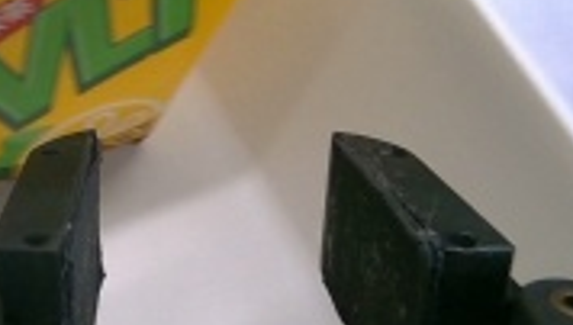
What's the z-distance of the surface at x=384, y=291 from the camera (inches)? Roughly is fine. 3
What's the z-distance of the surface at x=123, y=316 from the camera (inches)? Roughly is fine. 6
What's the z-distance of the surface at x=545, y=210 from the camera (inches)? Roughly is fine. 5
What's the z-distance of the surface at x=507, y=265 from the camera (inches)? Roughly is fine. 3
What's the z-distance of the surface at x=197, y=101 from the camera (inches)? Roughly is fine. 7
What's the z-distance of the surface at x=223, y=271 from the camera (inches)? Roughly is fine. 7
